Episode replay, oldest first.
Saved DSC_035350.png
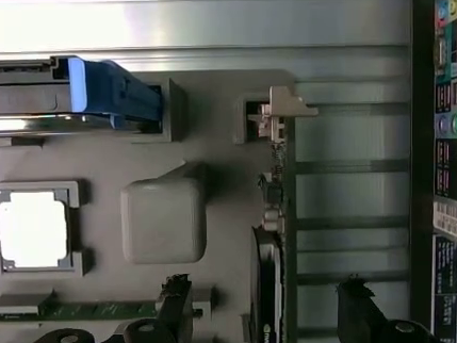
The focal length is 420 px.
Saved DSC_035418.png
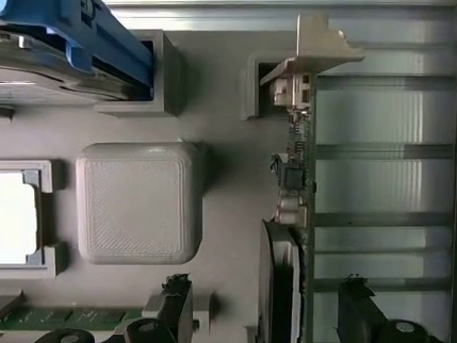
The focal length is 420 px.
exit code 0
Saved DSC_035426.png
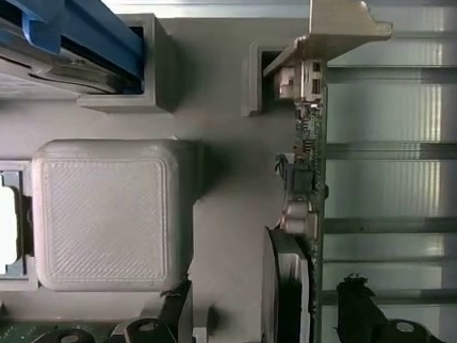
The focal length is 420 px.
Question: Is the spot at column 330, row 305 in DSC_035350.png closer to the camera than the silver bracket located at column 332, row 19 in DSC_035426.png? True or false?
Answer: False

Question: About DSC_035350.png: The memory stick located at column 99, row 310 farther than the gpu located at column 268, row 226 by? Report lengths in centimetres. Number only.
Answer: 5.9

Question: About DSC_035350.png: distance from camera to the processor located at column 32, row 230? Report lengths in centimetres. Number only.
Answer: 27.4

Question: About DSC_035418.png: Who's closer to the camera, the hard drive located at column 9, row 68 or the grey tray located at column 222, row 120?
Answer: hard drive

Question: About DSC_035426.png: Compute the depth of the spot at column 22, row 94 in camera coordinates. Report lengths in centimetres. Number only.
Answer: 18.6

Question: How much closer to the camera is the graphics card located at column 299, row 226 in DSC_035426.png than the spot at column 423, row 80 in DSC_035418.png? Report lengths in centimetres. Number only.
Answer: 8.5

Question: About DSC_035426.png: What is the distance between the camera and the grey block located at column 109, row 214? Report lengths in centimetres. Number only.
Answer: 7.6

